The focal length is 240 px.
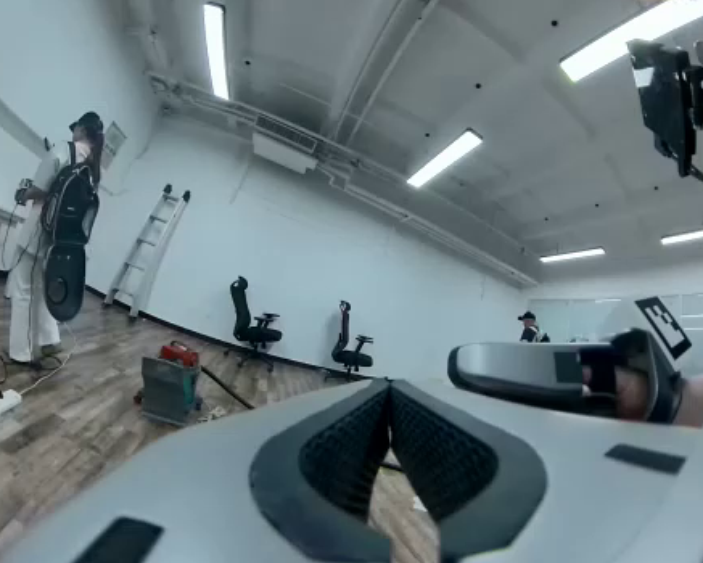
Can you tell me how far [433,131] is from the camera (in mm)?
2965

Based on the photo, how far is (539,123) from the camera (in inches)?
83.34

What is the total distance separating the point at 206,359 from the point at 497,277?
589.6 cm

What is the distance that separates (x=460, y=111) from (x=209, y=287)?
14.161 feet

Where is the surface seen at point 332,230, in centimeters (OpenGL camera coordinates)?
(-33.9, 85.8, -409.8)

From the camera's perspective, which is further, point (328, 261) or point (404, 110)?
point (328, 261)

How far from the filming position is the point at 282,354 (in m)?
3.800

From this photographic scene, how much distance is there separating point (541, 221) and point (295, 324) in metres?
5.104

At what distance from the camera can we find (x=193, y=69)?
244.5cm

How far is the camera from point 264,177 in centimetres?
378.6

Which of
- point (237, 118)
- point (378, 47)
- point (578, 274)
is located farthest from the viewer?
point (578, 274)

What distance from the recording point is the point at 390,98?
2643mm

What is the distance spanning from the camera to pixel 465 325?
4830mm

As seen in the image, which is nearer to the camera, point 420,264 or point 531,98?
point 531,98

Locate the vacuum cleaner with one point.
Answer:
[169,385]

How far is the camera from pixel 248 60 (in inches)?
93.90

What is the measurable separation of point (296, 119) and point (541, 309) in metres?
6.479

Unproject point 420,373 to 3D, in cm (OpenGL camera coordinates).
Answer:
(129.6, -182.1, -447.7)
